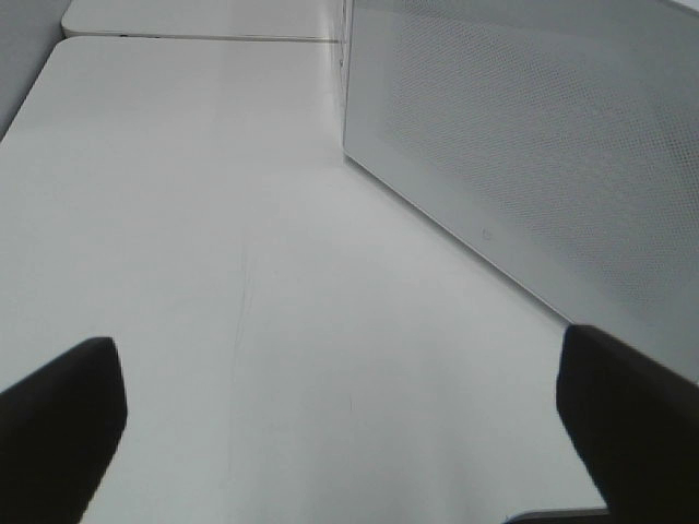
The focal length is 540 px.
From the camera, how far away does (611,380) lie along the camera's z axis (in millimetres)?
102

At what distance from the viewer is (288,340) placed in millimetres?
422

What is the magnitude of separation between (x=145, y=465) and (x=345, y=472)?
13.1 centimetres

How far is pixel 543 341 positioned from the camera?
0.431 m

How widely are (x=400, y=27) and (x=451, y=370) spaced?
265 millimetres

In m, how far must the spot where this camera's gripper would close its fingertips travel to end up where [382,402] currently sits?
0.285

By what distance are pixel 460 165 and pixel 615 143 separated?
13.1 cm

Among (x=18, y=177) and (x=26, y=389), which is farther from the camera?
(x=18, y=177)

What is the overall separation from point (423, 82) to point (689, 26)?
0.192 meters

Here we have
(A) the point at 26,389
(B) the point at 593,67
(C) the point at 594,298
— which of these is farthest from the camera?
(C) the point at 594,298

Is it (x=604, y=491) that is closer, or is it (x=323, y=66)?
(x=604, y=491)

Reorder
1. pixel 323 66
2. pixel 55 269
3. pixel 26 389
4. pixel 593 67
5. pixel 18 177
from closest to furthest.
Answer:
pixel 26 389 → pixel 593 67 → pixel 55 269 → pixel 18 177 → pixel 323 66

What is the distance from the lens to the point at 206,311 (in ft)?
1.434

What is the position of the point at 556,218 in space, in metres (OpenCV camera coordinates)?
(0.151, -0.014, 0.391)

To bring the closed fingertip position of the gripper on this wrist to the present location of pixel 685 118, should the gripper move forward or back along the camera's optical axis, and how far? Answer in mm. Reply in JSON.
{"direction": "forward", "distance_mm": 170}

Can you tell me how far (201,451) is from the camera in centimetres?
36.4

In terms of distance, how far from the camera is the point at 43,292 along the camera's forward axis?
44.4 cm

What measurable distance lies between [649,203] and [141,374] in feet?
1.190

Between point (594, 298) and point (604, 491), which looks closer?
point (604, 491)

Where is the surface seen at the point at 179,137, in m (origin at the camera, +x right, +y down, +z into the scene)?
(-0.181, -0.109, 0.584)

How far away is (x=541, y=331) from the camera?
43.7 centimetres

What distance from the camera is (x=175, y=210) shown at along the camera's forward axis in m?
0.511

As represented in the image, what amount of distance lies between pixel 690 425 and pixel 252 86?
2.066 feet

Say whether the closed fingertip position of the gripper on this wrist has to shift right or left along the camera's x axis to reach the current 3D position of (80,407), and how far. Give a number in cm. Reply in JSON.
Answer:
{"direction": "left", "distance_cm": 5.0}

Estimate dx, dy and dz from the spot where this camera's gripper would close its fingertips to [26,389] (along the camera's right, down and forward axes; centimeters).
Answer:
(-5.5, -0.6, -2.8)

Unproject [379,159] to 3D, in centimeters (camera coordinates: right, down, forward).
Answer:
(3.1, -7.6, 52.2)

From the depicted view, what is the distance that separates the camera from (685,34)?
0.271 metres
